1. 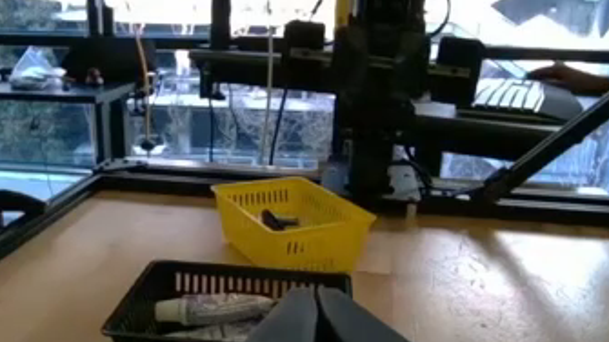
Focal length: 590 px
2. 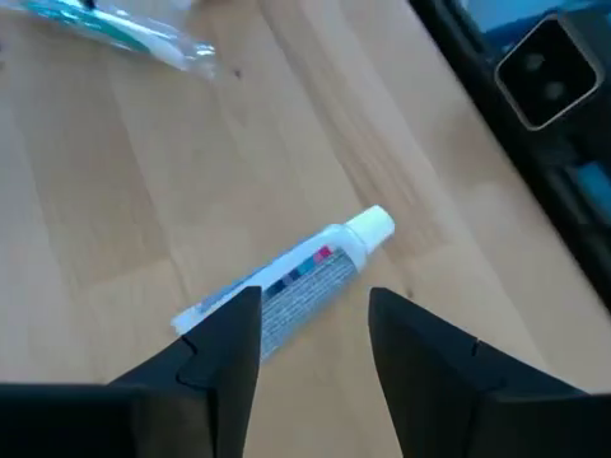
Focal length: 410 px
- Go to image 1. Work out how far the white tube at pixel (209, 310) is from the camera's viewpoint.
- About 0.43 m
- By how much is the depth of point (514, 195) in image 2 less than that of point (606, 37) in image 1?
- 2.96 m
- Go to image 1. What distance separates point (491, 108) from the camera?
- About 1.03 m
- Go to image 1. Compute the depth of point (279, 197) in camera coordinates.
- About 0.67 m
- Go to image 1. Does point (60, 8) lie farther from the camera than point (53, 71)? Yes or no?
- Yes
